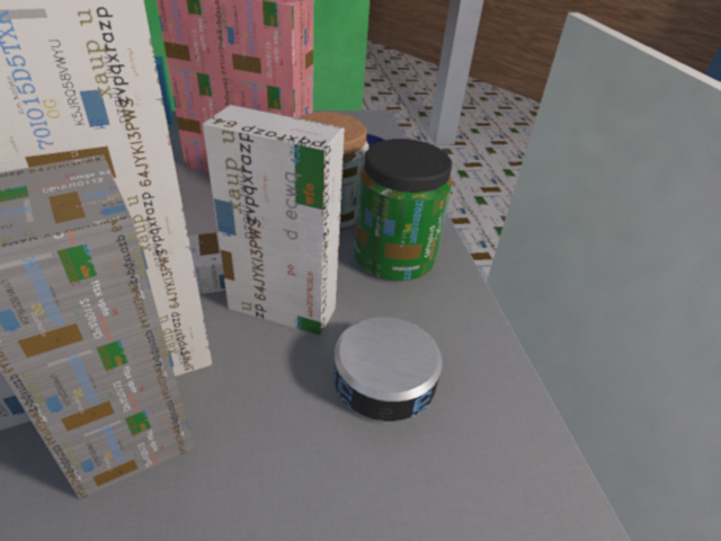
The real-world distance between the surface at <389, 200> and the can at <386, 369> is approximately 6.1 in.
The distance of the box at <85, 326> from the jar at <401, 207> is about 10.9 in.
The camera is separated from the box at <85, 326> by 9.7 in.
